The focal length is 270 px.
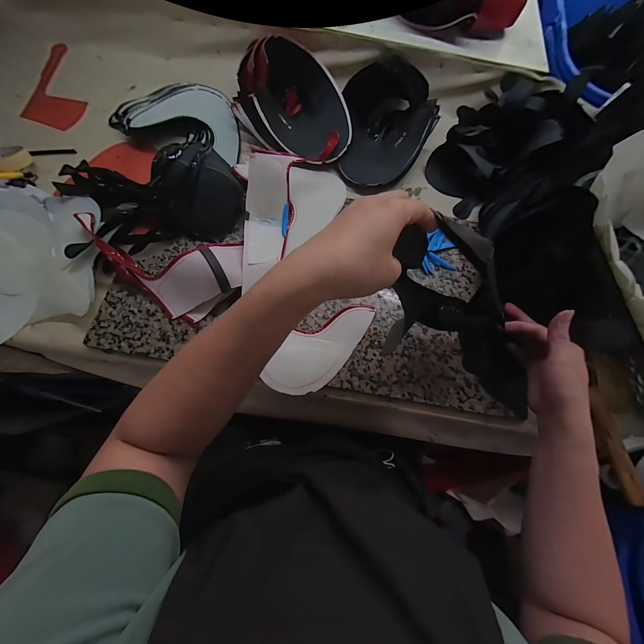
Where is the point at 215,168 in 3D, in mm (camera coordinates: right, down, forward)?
(-169, -243, 434)

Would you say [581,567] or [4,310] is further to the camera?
[4,310]

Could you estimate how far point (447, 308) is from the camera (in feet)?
1.150

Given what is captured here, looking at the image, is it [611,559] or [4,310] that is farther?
[4,310]

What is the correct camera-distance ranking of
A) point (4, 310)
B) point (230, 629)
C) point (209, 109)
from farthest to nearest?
point (209, 109)
point (4, 310)
point (230, 629)

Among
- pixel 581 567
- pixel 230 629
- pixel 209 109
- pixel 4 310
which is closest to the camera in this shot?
pixel 230 629

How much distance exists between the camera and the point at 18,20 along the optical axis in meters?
0.592

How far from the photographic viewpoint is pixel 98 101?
1.832 ft

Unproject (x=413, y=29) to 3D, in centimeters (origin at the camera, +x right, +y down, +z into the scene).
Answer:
(17.9, -57.5, 53.7)

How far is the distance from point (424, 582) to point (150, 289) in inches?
17.85

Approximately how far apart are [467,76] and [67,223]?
78.3cm

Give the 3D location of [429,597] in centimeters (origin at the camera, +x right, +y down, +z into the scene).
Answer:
(8.1, 20.5, 20.4)

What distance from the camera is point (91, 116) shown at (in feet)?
1.797

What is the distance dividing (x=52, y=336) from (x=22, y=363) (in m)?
0.121

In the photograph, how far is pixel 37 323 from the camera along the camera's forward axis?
15.61 inches

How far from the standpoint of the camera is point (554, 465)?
314mm

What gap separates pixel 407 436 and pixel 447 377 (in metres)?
0.128

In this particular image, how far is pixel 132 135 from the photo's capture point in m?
0.518

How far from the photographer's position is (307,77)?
560mm

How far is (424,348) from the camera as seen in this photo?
0.421m

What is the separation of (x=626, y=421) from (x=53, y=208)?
97.1 centimetres

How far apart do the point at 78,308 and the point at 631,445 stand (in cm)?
81.7
